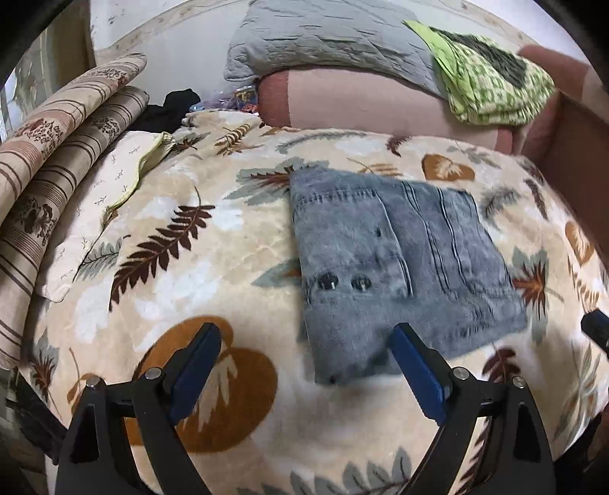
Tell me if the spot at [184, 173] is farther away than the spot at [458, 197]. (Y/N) Y
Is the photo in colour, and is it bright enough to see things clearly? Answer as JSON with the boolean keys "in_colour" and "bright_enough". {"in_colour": true, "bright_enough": true}
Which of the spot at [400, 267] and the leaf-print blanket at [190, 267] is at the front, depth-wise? spot at [400, 267]
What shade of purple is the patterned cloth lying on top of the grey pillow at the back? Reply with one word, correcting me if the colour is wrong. Green
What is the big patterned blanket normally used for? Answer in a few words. Keeping warm or covering a bed
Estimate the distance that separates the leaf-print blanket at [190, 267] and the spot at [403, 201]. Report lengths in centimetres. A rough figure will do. 24
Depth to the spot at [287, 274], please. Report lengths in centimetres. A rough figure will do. 23
